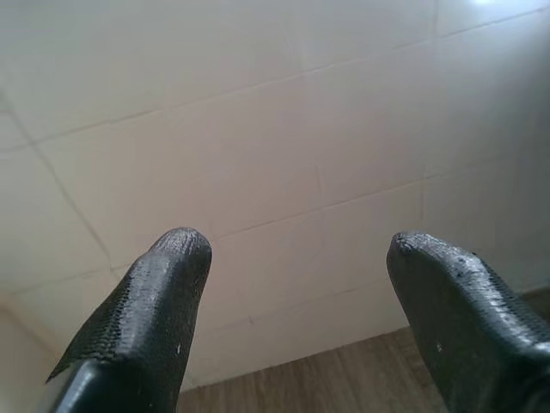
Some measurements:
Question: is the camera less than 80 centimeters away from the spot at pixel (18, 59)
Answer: yes

